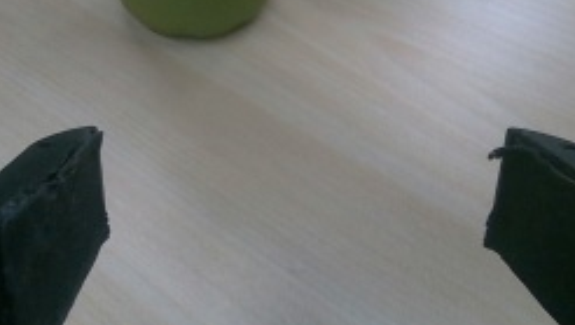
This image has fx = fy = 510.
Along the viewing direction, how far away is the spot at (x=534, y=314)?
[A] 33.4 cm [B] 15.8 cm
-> B
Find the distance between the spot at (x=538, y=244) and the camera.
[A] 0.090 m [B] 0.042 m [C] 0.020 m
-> A
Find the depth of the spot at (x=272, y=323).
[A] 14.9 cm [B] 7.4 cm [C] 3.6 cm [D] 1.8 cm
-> A
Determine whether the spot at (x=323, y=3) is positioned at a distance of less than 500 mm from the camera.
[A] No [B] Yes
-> B
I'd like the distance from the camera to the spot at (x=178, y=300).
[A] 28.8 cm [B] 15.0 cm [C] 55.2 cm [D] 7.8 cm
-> B
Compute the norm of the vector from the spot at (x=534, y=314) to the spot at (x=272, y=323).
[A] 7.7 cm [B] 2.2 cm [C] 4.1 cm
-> A
